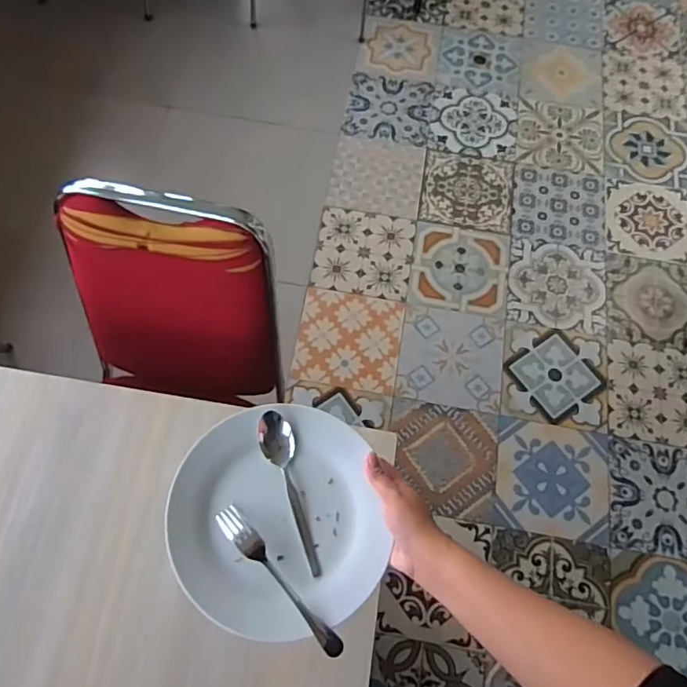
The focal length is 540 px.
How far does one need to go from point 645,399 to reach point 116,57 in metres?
2.196

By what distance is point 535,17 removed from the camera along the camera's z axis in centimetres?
220.2

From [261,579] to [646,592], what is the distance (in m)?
1.252

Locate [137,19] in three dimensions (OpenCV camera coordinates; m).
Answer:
(-0.793, -1.237, 2.086)

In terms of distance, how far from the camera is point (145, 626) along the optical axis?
628mm

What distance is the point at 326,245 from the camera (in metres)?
1.712

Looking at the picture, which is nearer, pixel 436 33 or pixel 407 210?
pixel 407 210

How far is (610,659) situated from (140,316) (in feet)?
2.598

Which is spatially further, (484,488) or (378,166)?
(378,166)

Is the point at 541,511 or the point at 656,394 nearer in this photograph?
the point at 541,511

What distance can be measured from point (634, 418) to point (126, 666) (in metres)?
1.443

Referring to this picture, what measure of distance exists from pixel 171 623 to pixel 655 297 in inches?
65.24

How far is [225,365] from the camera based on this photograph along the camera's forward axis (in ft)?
3.268

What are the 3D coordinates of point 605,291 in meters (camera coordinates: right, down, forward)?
(0.805, -0.156, 1.705)

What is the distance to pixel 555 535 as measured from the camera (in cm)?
140.0

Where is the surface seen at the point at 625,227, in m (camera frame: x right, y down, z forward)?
(0.920, -0.377, 1.826)

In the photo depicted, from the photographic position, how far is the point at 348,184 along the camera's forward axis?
1809 millimetres

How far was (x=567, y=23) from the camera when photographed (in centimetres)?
219.1

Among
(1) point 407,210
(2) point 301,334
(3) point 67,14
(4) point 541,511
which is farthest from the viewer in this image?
(3) point 67,14

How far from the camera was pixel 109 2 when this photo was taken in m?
2.024

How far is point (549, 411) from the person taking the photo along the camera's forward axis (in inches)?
60.46

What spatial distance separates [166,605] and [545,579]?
1.060m

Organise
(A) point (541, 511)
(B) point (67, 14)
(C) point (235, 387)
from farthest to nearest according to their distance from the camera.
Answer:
(B) point (67, 14)
(A) point (541, 511)
(C) point (235, 387)
